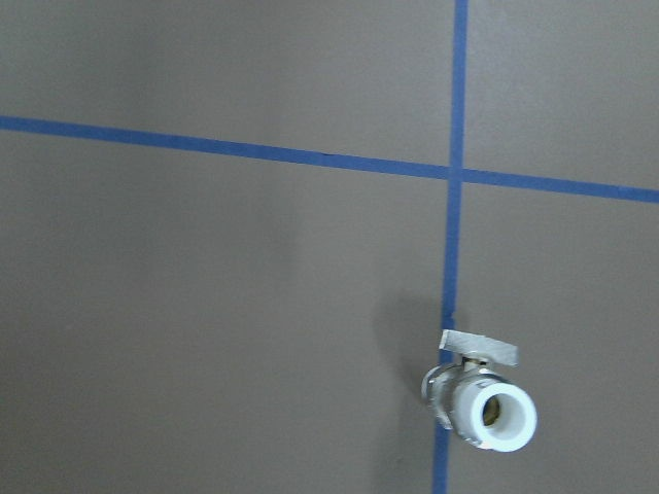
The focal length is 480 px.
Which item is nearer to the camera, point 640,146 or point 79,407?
point 79,407

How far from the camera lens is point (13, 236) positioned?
33.1 cm

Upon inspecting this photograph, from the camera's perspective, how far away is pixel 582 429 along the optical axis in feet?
1.090

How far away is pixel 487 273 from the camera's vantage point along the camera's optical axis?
34.2 centimetres

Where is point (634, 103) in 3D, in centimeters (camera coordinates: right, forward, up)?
(23.2, 36.2, 11.1)

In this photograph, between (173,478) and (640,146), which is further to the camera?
(640,146)

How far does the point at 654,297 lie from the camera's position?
0.345 metres

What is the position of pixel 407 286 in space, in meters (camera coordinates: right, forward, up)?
(0.055, 0.339, -0.027)

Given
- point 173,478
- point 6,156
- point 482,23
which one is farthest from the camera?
point 482,23

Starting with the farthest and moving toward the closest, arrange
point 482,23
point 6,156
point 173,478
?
point 482,23 → point 6,156 → point 173,478

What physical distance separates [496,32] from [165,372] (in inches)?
13.68

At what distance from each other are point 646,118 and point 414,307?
0.752ft

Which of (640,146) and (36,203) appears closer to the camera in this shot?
(36,203)

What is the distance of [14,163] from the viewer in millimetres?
337

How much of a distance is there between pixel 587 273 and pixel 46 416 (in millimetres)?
388

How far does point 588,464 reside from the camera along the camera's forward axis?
0.330 meters

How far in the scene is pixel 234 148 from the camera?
1.133 feet

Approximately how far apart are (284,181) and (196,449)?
193 mm

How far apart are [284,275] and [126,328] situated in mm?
114

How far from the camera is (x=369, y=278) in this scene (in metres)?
0.338

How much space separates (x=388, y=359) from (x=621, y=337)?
0.552ft

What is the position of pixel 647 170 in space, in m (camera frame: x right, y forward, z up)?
(0.237, 0.356, 0.059)

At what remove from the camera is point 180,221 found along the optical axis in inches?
13.30
